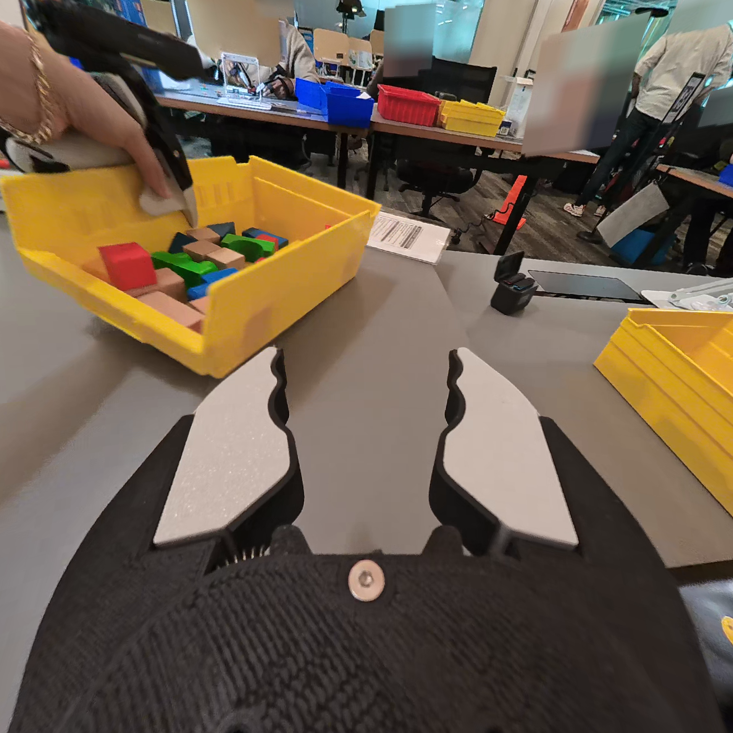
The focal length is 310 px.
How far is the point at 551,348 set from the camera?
51.7cm

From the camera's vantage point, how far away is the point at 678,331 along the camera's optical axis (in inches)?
18.81

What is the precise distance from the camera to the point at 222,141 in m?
1.586

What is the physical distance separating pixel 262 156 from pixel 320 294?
1.647 metres

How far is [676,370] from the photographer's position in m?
0.382

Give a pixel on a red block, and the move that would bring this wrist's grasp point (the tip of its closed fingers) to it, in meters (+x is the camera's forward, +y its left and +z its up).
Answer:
(126, 265), offset (0.132, 0.216, 0.083)

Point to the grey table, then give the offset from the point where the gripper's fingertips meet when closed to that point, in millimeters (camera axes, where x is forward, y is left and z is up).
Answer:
(368, 317), offset (248, -3, 55)

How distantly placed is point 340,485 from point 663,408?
441mm

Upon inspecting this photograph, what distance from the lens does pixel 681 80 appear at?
2.666 metres

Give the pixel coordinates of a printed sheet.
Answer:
(408, 236)

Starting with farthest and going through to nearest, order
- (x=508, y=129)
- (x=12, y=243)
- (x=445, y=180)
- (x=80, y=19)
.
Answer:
(x=445, y=180), (x=508, y=129), (x=12, y=243), (x=80, y=19)

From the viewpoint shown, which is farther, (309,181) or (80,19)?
(309,181)

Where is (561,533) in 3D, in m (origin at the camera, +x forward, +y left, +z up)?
(0.060, -0.038, -0.033)

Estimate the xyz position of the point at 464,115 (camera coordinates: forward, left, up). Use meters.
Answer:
(1.491, -0.477, 1.217)

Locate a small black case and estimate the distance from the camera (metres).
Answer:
(513,287), 0.547 metres

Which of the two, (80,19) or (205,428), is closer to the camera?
(205,428)

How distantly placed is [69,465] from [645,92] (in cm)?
465.9

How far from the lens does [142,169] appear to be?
299 millimetres

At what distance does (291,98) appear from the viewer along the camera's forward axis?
1.706 m

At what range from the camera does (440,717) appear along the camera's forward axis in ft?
0.123

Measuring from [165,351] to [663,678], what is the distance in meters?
0.296
